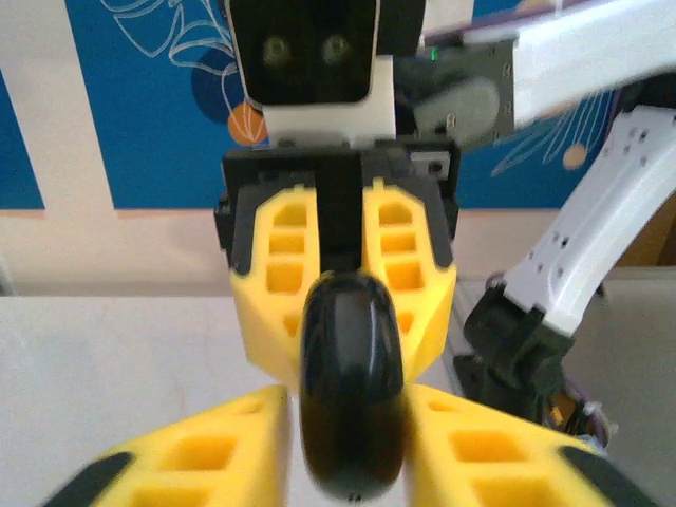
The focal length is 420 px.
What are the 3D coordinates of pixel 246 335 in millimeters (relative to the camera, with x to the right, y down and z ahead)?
(-27, 25, 121)

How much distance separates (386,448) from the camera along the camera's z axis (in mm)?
76

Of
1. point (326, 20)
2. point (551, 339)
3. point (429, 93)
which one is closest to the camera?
point (326, 20)

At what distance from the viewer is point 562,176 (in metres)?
0.659

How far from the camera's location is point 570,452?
0.061m

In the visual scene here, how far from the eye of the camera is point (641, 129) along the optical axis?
1.103 ft

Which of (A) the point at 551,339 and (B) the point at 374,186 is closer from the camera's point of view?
(B) the point at 374,186

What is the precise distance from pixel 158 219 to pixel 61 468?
0.386 m

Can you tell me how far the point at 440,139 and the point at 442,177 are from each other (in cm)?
1.5

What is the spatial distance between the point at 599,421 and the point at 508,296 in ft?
0.654

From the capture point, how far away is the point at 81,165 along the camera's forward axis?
0.640 metres

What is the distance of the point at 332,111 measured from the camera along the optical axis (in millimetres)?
165

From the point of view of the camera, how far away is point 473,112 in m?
0.226

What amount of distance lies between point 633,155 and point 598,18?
131 mm

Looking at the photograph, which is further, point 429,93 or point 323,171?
point 429,93

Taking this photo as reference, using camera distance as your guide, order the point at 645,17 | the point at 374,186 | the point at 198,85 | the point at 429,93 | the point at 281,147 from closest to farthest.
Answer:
the point at 374,186 < the point at 281,147 < the point at 429,93 < the point at 645,17 < the point at 198,85

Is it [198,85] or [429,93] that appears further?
[198,85]

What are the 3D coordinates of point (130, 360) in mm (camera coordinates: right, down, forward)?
(-269, 141, 532)

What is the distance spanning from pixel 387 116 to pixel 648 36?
0.742 ft

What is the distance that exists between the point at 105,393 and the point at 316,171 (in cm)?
46.4

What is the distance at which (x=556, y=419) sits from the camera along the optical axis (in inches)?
17.54

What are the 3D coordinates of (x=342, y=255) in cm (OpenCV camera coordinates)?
(0.2, 0.2, 17.7)

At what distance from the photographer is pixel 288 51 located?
124 millimetres
